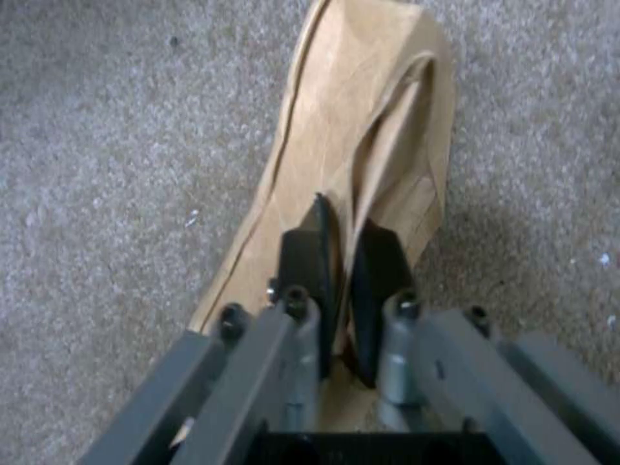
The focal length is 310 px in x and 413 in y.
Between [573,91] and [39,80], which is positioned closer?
[573,91]

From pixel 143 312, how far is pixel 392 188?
0.449 feet

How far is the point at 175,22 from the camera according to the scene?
0.568 feet

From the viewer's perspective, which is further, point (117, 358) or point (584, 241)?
point (117, 358)

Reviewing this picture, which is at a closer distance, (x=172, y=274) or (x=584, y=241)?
(x=584, y=241)

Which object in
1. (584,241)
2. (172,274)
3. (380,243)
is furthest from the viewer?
(172,274)

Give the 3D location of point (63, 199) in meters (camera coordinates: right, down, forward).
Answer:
(-0.142, -0.014, 0.179)

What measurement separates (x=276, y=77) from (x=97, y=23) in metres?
0.11

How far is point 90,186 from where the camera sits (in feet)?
0.58

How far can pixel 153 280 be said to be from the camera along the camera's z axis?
16.6cm

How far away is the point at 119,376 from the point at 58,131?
0.11 meters

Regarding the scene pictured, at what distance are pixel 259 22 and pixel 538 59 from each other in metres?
0.13

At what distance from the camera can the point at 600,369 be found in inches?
5.06

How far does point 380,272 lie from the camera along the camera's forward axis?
96 mm

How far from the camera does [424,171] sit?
0.409 ft

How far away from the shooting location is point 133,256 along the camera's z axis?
0.17 meters

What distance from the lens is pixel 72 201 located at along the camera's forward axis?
0.584 ft

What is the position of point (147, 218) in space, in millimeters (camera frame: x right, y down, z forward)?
(-88, -6, 169)

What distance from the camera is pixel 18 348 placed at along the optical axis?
0.586 feet

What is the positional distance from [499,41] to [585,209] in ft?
0.21

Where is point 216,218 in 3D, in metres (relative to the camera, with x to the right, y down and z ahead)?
(-0.049, -0.005, 0.163)

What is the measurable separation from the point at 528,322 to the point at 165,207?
0.590ft

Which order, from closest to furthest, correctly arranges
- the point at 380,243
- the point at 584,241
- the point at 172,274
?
1. the point at 380,243
2. the point at 584,241
3. the point at 172,274
